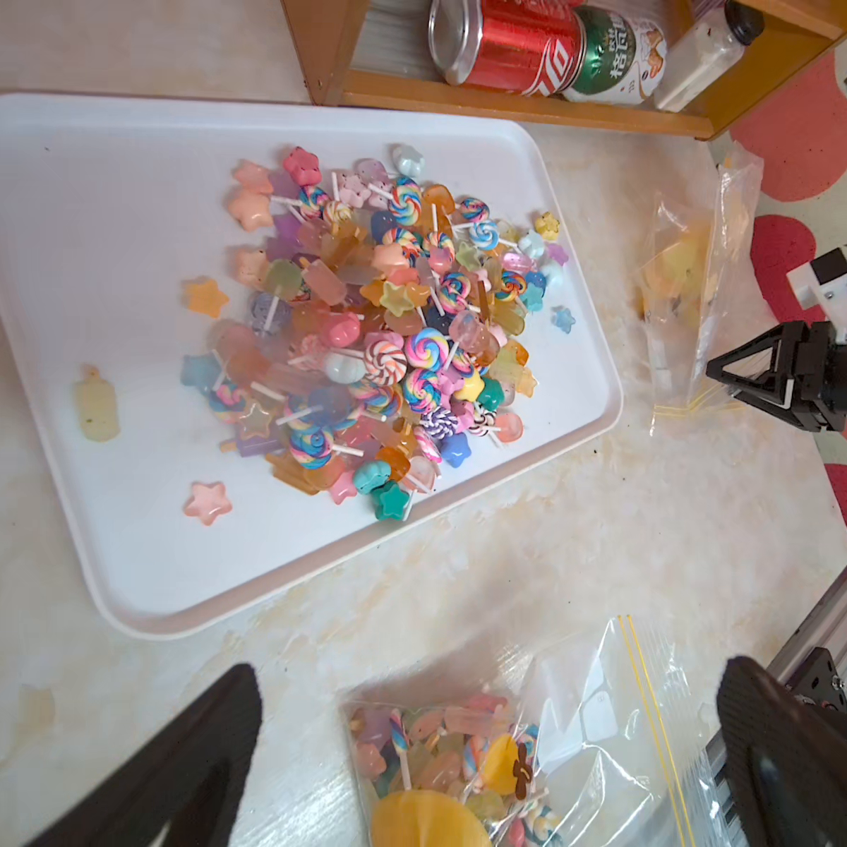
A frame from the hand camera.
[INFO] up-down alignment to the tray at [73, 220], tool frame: Up 6.1cm.
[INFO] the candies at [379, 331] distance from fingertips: 23.1cm.
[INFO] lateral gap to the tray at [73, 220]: Left 21.5cm.
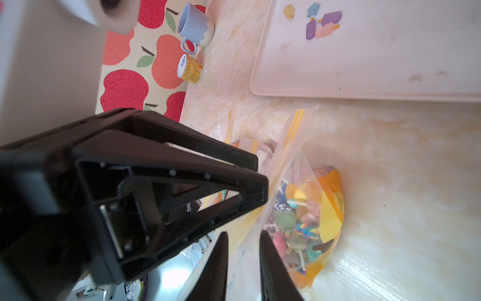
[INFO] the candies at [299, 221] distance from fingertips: 10.8cm.
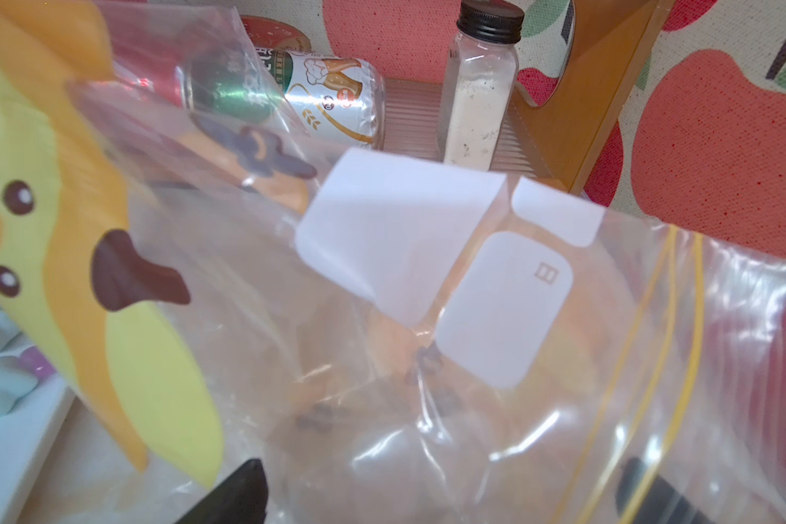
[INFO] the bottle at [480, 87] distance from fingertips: 23.2cm.
